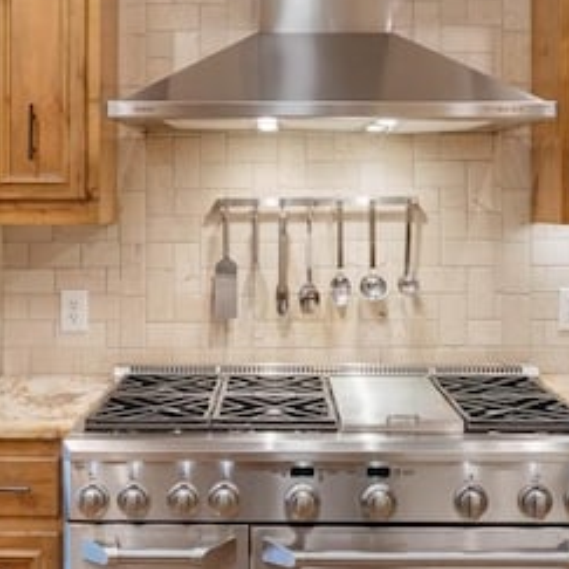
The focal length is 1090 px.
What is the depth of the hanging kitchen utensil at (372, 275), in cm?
334.4
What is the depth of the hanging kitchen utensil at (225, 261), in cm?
336.1
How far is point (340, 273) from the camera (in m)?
3.369
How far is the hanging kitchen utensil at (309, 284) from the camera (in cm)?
336.7
